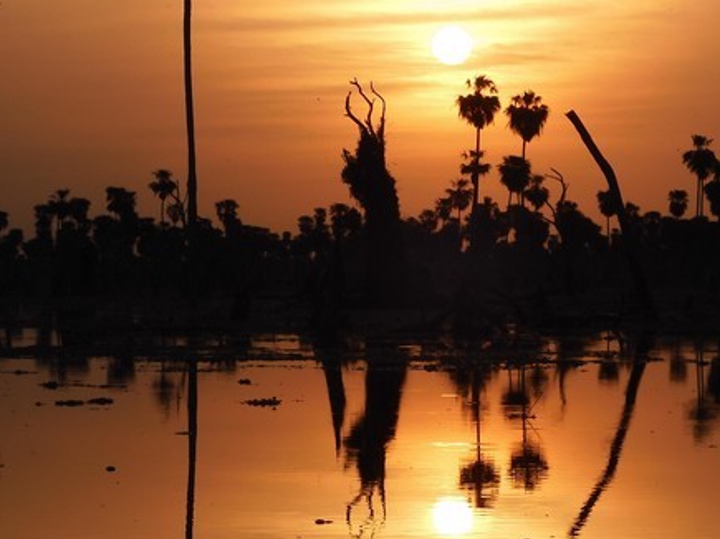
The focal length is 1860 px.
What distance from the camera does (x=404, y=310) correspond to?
2500 inches

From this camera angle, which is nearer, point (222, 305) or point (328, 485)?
point (328, 485)

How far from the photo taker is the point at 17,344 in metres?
44.1

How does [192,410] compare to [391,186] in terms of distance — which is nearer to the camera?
[192,410]

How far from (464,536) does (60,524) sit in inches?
126

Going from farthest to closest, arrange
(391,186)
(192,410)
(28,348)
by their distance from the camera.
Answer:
(391,186) → (28,348) → (192,410)

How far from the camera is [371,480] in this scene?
17.4 metres

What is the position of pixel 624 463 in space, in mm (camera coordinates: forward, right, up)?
(18625, 2659, -1955)

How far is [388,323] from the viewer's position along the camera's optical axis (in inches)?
2146

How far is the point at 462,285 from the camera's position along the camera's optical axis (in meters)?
48.9

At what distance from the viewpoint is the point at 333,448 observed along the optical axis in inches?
793

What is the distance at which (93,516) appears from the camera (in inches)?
594

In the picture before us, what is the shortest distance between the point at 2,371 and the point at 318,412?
1061 centimetres

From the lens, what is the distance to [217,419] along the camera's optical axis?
938 inches

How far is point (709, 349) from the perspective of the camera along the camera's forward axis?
4126cm

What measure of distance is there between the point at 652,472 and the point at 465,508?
10.1 ft

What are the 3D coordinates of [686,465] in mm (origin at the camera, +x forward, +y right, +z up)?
(18451, 3249, -1957)

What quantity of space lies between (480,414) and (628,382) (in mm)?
6655

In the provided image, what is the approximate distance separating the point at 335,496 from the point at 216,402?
10.5m

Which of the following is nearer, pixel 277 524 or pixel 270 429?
pixel 277 524

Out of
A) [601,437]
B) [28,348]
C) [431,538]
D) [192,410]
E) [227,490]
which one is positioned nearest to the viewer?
[431,538]

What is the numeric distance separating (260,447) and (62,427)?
3354 millimetres

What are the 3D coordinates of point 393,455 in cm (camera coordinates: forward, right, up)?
(1951, 35, -195)
